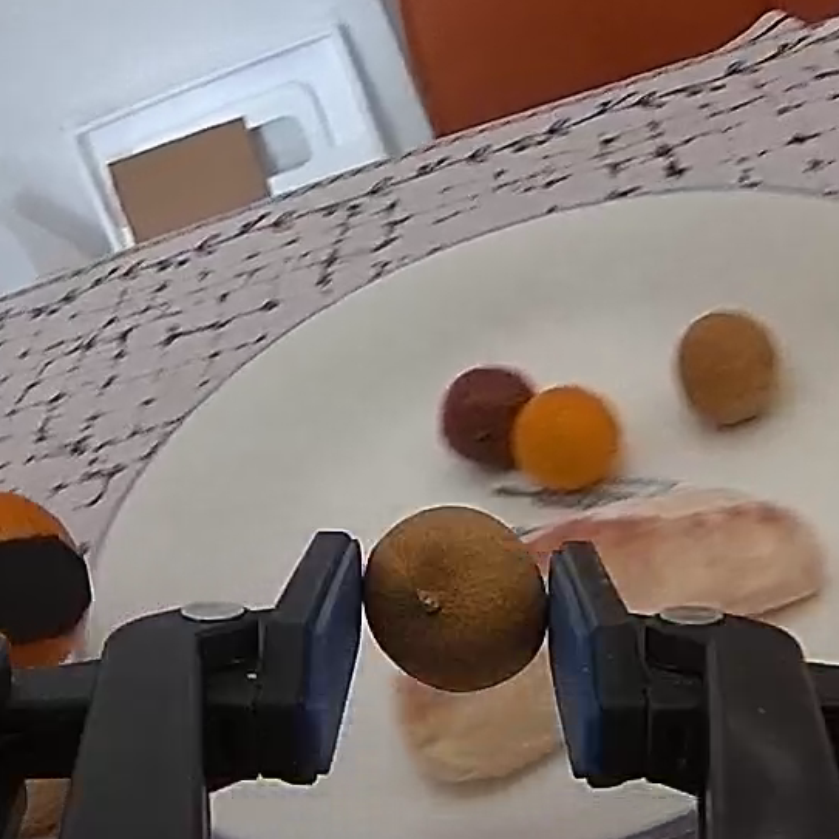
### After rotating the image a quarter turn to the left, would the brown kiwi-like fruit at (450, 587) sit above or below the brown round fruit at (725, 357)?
Below

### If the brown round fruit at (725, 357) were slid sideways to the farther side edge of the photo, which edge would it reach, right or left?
Left

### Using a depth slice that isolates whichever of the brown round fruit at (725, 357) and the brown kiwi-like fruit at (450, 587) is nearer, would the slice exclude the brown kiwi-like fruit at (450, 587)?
No

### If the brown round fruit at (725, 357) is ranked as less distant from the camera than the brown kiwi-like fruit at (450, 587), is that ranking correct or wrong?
Wrong

